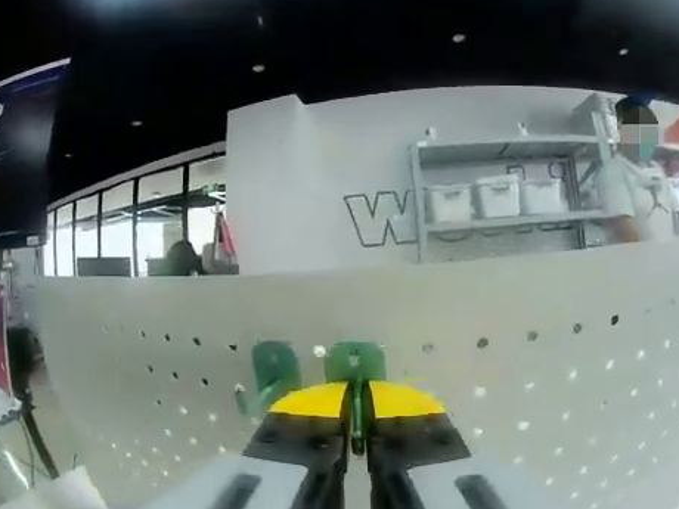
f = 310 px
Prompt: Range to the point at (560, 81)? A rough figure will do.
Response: 7 ft

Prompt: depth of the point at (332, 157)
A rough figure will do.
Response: 9 ft

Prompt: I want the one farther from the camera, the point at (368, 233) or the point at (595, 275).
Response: the point at (368, 233)

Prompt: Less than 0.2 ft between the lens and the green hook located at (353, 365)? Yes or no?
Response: no

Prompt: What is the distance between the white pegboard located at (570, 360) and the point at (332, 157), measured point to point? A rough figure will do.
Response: 9 ft

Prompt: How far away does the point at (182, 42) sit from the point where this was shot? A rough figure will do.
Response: 6 ft

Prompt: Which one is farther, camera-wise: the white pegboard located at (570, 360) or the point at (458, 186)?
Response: the point at (458, 186)

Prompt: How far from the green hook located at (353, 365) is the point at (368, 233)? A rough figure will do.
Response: 8 ft

